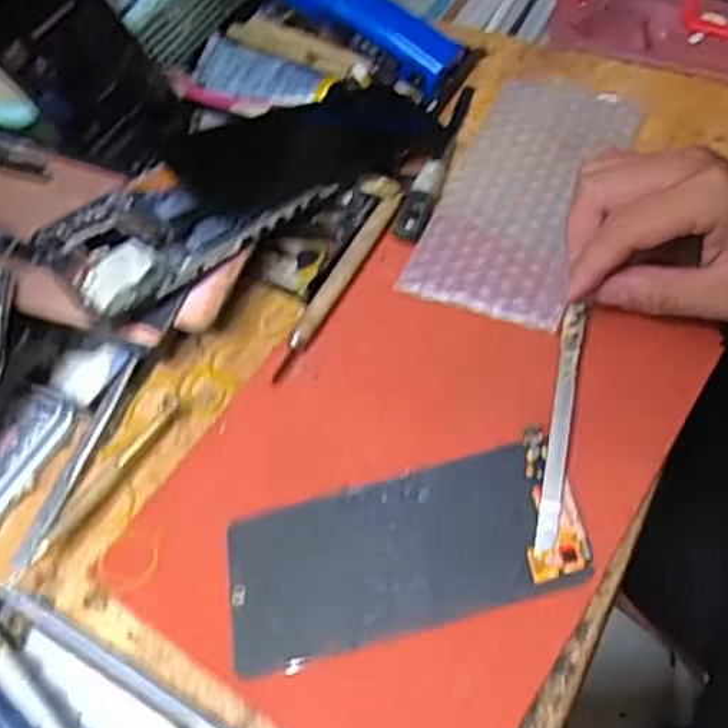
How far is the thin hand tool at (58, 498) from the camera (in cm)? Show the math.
Edge pixels: (171, 396), (10, 584)
Actual size across the view ≈ 12.2 cm
Size in pixels = √((171 − 10)² + (584 − 396)²) = 248 px
Focal length ≈ 850 px
Depth = focal length × actual size / size in pixels = 850 × 12.2 / 248 = 41.8 cm
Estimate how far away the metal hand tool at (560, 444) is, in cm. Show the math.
Edge pixels: (576, 304), (544, 555)
Actual size across the view ≈ 12.0 cm
Size in pixels = √((576 − 544)² + (555 − 304)²) = 253 px
Depth = focal length × actual size / size in pixels = 850 × 12.0 / 253 = 40.3 cm
